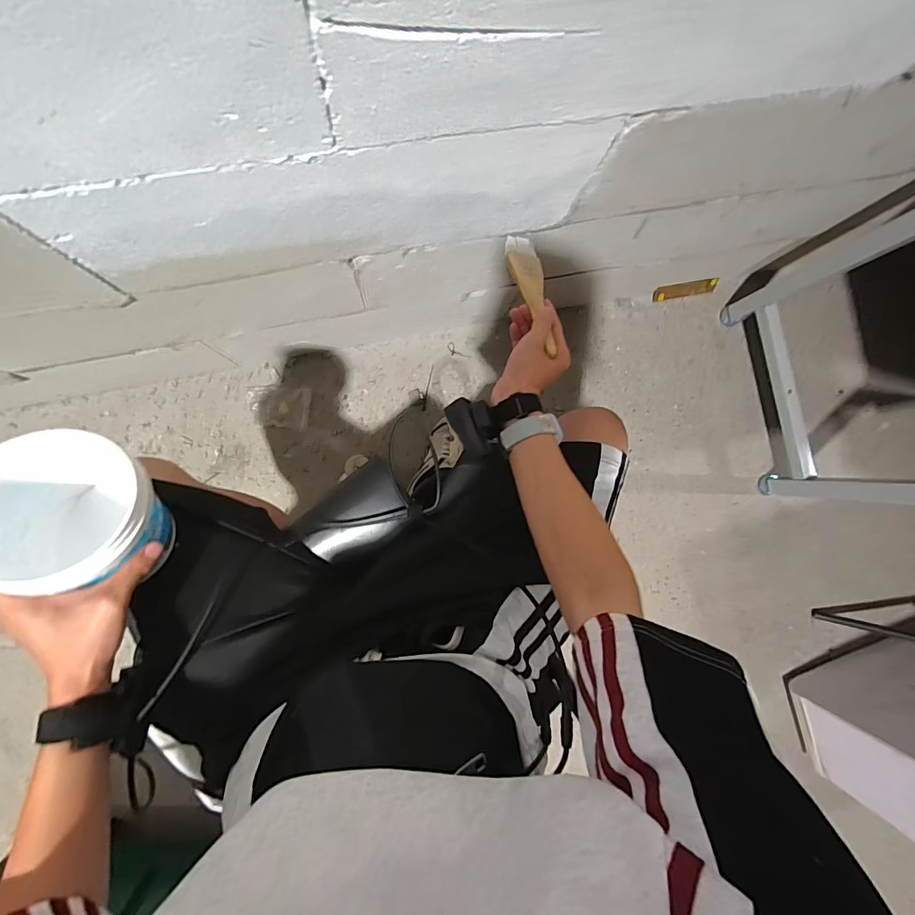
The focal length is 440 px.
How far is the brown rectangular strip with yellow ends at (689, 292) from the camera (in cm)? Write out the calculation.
Opposite edges: (652, 295), (717, 284)
True size across the line of sight ≈ 17.2 cm
Size in the image = √((717 − 652)² + (295 − 284)²) = 66 px
Distance = focal length × true size ÷ size in the image = 440 × 17.2 ÷ 66 = 114.7 cm
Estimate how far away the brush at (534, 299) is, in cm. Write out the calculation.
Opposite edges: (505, 240), (556, 351)
True size across the line of sight ≈ 14.9 cm
Size in the image = √((556 − 505)² + (351 − 240)²) = 122 px
Distance = focal length × true size ÷ size in the image = 440 × 14.9 ÷ 122 = 53.7 cm
